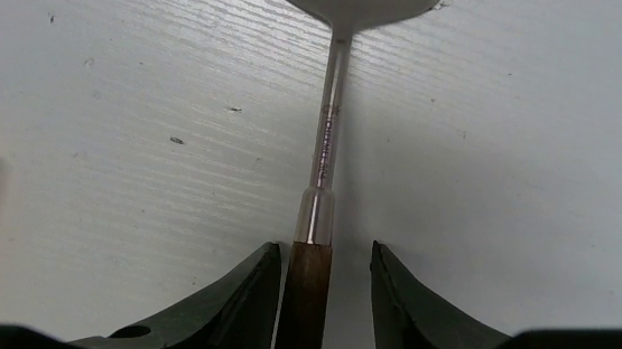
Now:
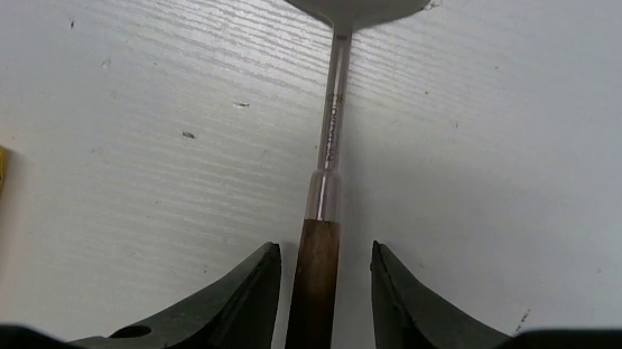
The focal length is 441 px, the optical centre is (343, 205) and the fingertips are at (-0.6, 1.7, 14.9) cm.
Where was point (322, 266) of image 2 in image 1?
[311, 289]
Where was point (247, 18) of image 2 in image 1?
[240, 16]
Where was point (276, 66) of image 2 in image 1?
[270, 68]
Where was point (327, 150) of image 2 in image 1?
[321, 166]
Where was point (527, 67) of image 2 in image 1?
[543, 74]
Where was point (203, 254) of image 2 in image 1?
[192, 265]
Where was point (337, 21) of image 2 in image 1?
[337, 23]
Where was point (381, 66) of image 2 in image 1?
[384, 70]
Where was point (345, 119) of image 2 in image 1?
[343, 127]
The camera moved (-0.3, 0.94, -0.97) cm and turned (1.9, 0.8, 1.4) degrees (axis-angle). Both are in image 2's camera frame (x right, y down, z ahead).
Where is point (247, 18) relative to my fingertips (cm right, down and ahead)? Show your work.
Match in image 1: (240, 16)
Lens distortion: small
Corrected for the turn = (240, 16) rotated by (-1.9, -0.8, -1.4) degrees = (231, 35)
Shift in y = 35 − 18 = 17 px
Pixels from centre = 35 − 205 = -170 px
Depth = (focal length × move down − pixels from centre × move ahead) / shift = (441 × 0.94 − (-170) × (-0.97)) / 17 = (414.54 − 164.9) / 17 = 249.64 / 17 = 14.7 cm
Right of the camera = (x − centre x) × depth / focal length = (247 − 343) × 14.7 / 441 = -3.2 cm
Down from the camera = (y − centre y) × depth / focal length = (18 − 205) × 14.7 / 441 = -6.2 cm
Offset = (right, down, depth) − fingertips = (-3.2, -6.2, 14.7) − (-0.6, 1.7, 14.9) = (-2.6, -7.9, -0.2) cm
Would closing now pinch that exact spot? no
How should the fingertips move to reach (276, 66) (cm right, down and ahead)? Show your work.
Match in image 1: (270, 68)
Lens distortion: small
Corrected for the turn = (270, 68) rotated by (-1.9, -0.8, -1.4) degrees = (261, 85)
Shift in y = 85 − 66 = 19 px
Pixels from centre = 85 − 205 = -120 px
Depth = (focal length × move down − pixels from centre × move ahead) / shift = (441 × 0.94 − (-120) × (-0.97)) / 19 = (414.54 − 116.4) / 19 = 298.14 / 19 = 15.7 cm
Right of the camera = (x − centre x) × depth / focal length = (276 − 343) × 15.7 / 441 = -2.4 cm
Down from the camera = (y − centre y) × depth / focal length = (66 − 205) × 15.7 / 441 = -4.9 cm
Offset = (right, down, depth) − fingertips = (-2.4, -4.9, 15.7) − (-0.6, 1.7, 14.9) = (-1.8, -6.6, 0.8) cm
Would closing now pinch that exact spot? no
